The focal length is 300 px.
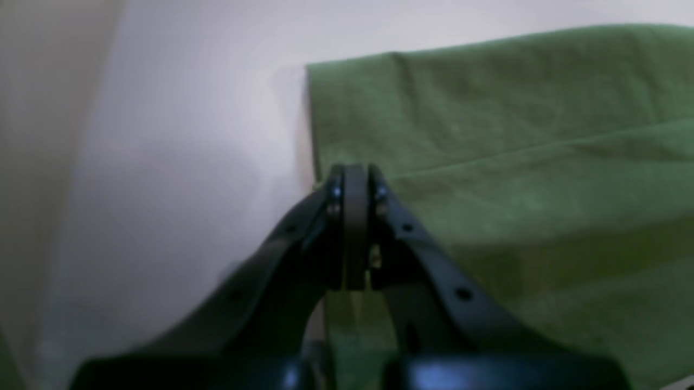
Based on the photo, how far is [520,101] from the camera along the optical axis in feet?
0.497

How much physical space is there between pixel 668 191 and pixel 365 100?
0.516ft

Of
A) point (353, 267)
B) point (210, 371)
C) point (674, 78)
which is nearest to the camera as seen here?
point (210, 371)

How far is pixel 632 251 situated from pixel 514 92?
0.101m

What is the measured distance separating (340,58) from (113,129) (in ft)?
0.469

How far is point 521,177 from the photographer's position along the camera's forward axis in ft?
0.494

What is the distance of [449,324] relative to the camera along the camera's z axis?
0.058 m

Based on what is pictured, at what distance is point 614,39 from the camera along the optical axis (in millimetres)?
147

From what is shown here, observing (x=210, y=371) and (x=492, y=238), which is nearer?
(x=210, y=371)

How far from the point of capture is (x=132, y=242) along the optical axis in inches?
6.98

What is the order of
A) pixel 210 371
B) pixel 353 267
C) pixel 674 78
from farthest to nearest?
1. pixel 674 78
2. pixel 353 267
3. pixel 210 371

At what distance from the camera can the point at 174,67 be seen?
0.171m

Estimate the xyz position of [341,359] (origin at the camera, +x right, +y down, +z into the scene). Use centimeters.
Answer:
(-0.6, 8.8, 16.0)

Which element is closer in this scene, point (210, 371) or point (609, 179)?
point (210, 371)

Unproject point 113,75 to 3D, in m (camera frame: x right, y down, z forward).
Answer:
(-0.144, -0.074, 0.176)

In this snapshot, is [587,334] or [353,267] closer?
[353,267]

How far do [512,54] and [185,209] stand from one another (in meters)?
0.199

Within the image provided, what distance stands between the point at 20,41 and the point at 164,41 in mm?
103

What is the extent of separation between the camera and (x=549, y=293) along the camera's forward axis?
0.153 m

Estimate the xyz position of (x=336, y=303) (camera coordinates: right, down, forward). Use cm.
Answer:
(-0.9, 5.8, 16.1)

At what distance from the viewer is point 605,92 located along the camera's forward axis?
14.9cm

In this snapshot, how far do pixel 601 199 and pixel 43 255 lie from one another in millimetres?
326

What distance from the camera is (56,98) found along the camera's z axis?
18.0 centimetres
